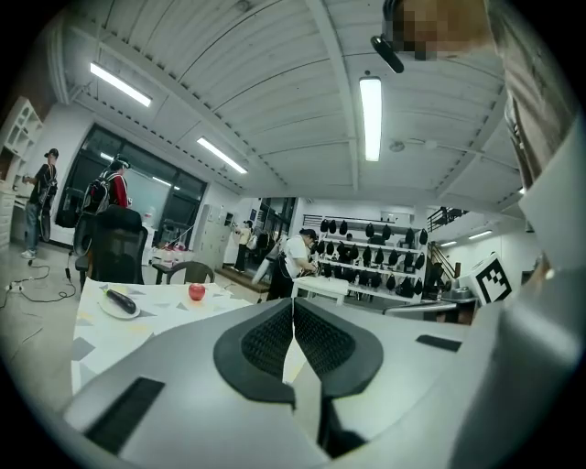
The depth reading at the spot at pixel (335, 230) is 8.5 ft.
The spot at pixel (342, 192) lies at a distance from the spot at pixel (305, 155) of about 4.6 ft.
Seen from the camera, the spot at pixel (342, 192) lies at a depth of 10.8 ft.
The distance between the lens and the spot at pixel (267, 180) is 12.5 ft.
